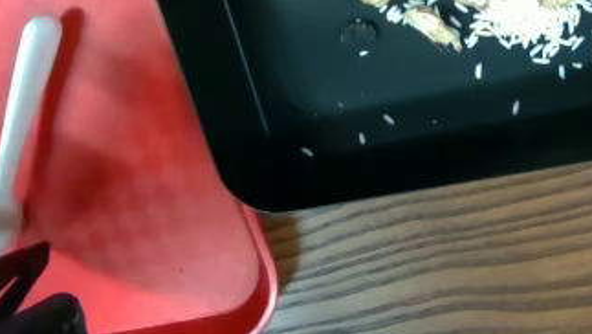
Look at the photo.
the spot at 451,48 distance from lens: 25.0 centimeters
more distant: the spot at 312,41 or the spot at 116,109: The spot at 116,109
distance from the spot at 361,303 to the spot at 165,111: 14.1 centimeters
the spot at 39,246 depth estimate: 32.5 centimeters
